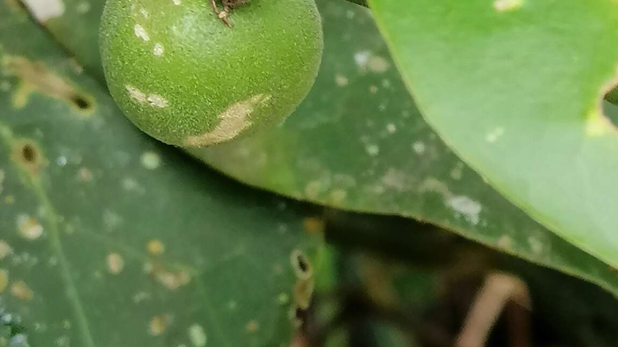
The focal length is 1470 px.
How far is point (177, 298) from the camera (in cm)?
18.5
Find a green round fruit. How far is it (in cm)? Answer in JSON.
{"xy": [206, 52], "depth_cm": 14.3}
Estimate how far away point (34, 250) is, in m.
0.179
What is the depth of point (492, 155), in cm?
12.3
